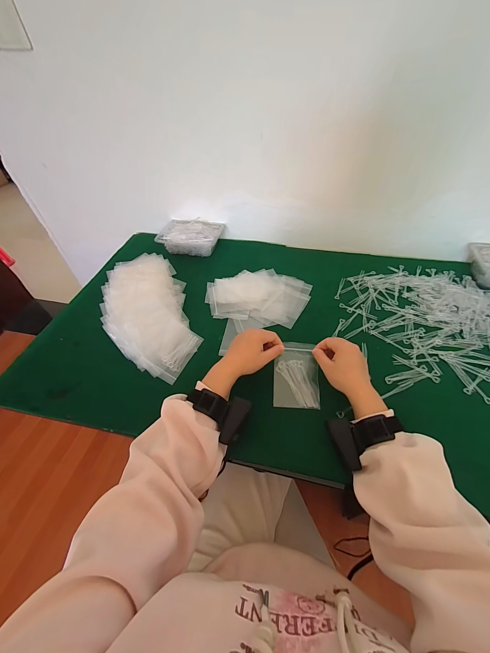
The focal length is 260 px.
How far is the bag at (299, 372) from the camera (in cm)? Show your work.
Edge pixels: (296, 342), (296, 408)
Physical size ~ 12.1 cm
Size in the image = 408 - 342 = 66 px
Depth = focal length * physical size / size in the image = 260 * 12.1 / 66 = 47.7 cm
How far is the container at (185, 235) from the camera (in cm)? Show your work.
Edge pixels: (157, 234), (217, 242)
Physical size ~ 18.2 cm
Size in the image = sqrt((217 - 157)**2 + (242 - 234)**2) = 61 px
Depth = focal length * physical size / size in the image = 260 * 18.2 / 61 = 77.6 cm
